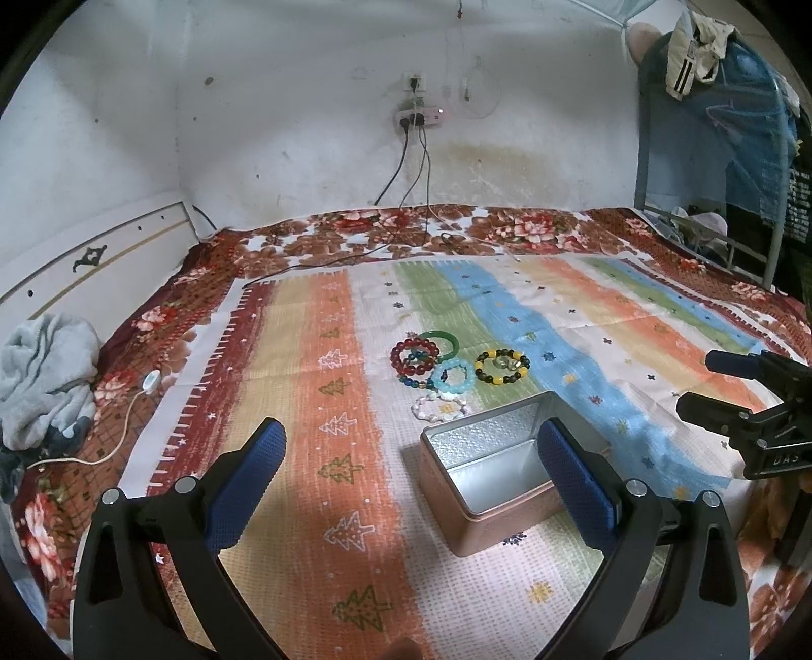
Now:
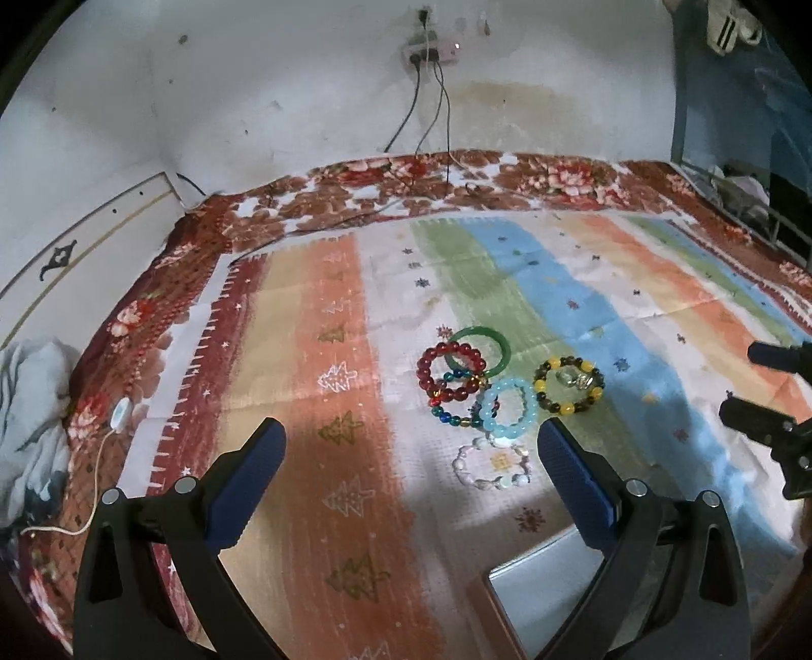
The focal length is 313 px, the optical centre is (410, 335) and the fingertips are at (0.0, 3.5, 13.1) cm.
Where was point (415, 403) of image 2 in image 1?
[388, 376]
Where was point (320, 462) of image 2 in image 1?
[319, 405]
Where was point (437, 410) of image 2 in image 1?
[402, 377]
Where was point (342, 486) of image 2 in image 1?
[333, 419]
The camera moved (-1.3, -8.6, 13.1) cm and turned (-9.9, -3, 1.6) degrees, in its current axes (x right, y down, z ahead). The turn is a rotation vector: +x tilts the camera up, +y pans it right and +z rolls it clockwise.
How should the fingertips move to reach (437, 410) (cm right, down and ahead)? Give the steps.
Same point in image 1: (402, 377)
Lens distortion: small
With the camera's turn undone = (402, 377) rotated by (9.9, 3, -1.6) degrees = (419, 323)
Parallax in y = 323 − 410 = -87 px
Pixels from centre = 323 − 335 = -12 px
Depth = (focal length × move down − pixels from centre × move ahead) ÷ parallax = (313 × (-8.6) − (-12) × 13.1) ÷ (-87) = (-2691.8 − (-157.2)) ÷ (-87) = -2534.6 ÷ (-87) = 29.1 cm
Right of the camera = (x − centre x) × depth ÷ focal length = (437 − 410) × 29.1 ÷ 313 = 2.5 cm
Down from the camera = (y − centre y) × depth ÷ focal length = (410 − 335) × 29.1 ÷ 313 = 7.0 cm
Offset = (right, down, depth) − fingertips = (2.5, 7.0, 29.1) − (0.0, 3.5, 13.1) = (2.5, 3.5, 16.0) cm
Is that point where the fingertips would close? no
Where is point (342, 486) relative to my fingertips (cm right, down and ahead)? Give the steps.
Same point in image 1: (333, 419)
Lens distortion: too large to triangulate
Depth ≈ 23.0 cm
Right of the camera ≈ -5.6 cm
Down from the camera ≈ 12.3 cm
Offset = (right, down, depth) − fingertips = (-5.6, 12.3, 23.0) − (0.0, 3.5, 13.1) = (-5.6, 8.8, 9.9) cm
Is that point where the fingertips would close? no
